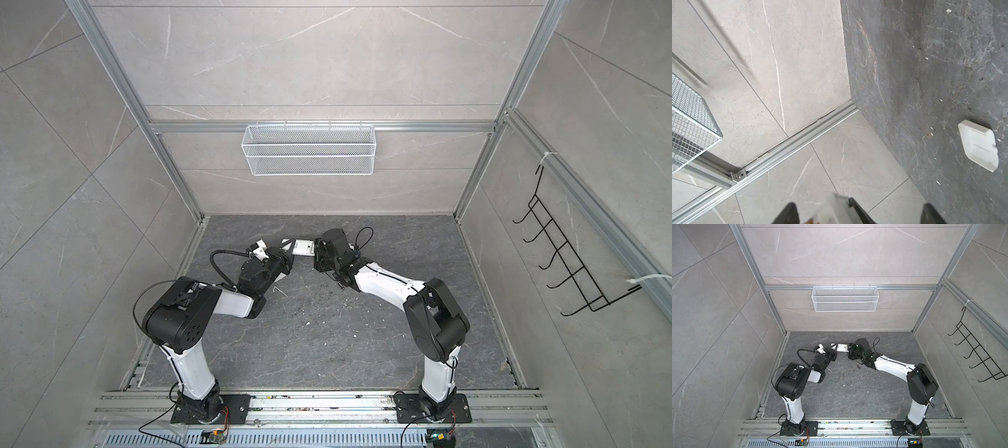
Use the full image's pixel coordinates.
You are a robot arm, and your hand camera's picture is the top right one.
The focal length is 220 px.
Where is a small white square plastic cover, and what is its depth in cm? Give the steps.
Pixel: (979, 146)
Edges: (963, 149), (995, 142)
Apparent size = √((995 - 963)² + (149 - 142)²) = 33 px
Actual size ≈ 4.0 cm
Distance = focal length × actual size / apparent size = 220 × 4.0 / 33 = 26.7 cm
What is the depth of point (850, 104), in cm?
76.5
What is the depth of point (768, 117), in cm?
58.0
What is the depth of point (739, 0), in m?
0.349
